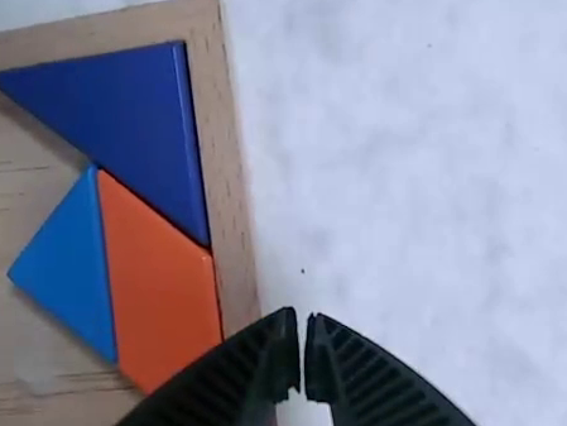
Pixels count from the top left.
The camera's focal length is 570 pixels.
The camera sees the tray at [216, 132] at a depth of 13.6 cm.
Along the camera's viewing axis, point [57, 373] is 14.6 cm out.
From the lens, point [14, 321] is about 14.8 cm away.
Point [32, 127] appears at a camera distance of 15.0 cm.
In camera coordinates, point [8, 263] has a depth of 14.9 cm.
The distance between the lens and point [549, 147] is 13.5 cm.
